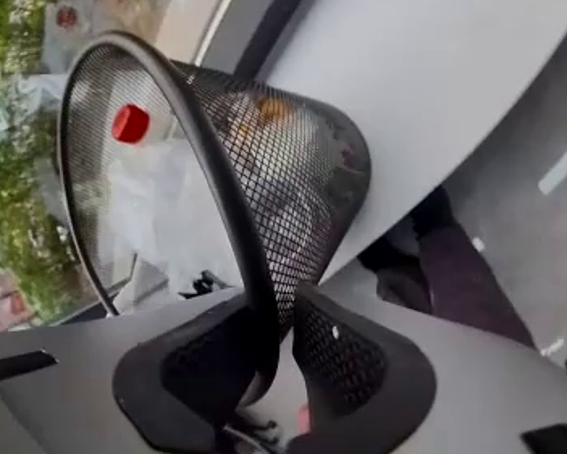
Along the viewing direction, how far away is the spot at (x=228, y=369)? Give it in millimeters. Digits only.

89

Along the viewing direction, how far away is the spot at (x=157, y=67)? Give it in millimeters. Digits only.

78

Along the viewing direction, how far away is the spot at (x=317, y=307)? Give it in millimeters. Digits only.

93

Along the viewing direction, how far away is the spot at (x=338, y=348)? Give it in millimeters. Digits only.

86

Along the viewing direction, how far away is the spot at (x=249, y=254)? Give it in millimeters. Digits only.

91

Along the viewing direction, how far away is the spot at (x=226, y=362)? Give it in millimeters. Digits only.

88

